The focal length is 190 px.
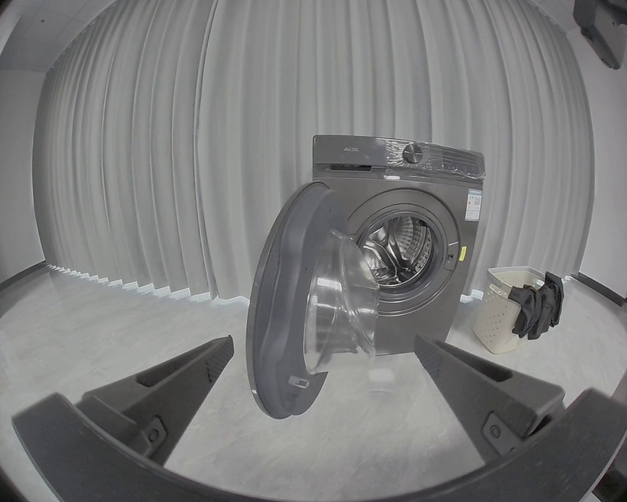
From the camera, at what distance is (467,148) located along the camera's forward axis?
2.617 feet

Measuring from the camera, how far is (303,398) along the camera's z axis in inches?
10.69

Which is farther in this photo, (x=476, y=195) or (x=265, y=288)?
(x=476, y=195)

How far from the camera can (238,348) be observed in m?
0.827

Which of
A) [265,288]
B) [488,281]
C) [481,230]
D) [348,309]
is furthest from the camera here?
[481,230]

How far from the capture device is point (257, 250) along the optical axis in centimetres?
106.1

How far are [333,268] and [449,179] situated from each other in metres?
0.524

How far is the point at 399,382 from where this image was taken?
2.084ft

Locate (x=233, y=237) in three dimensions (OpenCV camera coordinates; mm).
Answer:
(-455, -74, 1068)

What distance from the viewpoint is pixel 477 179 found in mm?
501

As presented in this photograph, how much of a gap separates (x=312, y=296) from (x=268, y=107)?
97.0cm

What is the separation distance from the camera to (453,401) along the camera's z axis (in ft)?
0.190

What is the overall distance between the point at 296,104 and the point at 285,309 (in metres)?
1.072

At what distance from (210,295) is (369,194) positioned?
1.092 m

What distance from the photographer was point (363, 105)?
0.829m

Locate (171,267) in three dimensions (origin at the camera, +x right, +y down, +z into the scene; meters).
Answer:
(-0.949, 0.121, 1.143)

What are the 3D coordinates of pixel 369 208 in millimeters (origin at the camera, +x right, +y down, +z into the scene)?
(167, -128, 566)

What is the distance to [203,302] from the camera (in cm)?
116.6

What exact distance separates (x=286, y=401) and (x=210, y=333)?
2.870ft

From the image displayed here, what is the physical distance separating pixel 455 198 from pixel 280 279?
62.6 cm

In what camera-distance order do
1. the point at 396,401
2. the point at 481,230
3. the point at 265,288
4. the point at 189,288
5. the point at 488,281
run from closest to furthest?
1. the point at 265,288
2. the point at 396,401
3. the point at 488,281
4. the point at 481,230
5. the point at 189,288

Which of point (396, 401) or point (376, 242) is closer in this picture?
point (396, 401)

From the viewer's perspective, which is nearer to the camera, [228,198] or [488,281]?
[488,281]
